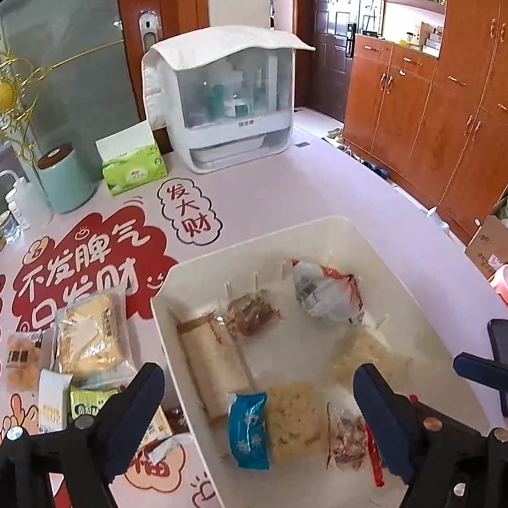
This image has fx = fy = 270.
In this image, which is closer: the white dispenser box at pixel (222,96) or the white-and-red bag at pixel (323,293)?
the white-and-red bag
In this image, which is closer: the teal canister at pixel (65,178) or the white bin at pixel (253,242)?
the white bin
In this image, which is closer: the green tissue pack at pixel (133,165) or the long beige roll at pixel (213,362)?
the long beige roll
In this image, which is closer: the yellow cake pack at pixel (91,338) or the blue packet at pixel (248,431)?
the blue packet
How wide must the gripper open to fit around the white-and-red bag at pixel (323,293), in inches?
roughly 2.2 in
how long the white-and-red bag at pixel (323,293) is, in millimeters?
roughly 80 mm
